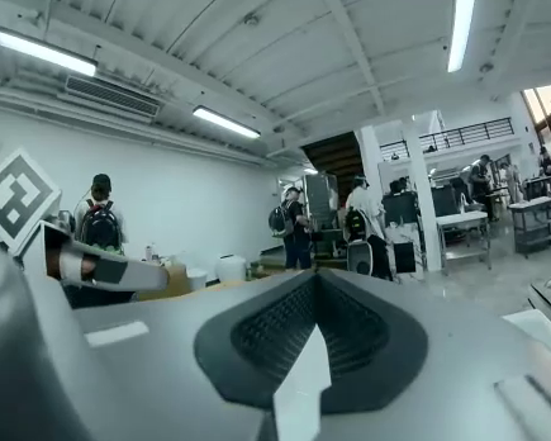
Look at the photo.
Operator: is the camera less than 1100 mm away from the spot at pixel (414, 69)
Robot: no
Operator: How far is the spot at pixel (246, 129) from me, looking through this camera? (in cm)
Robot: 288
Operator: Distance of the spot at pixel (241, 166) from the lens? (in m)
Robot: 4.73
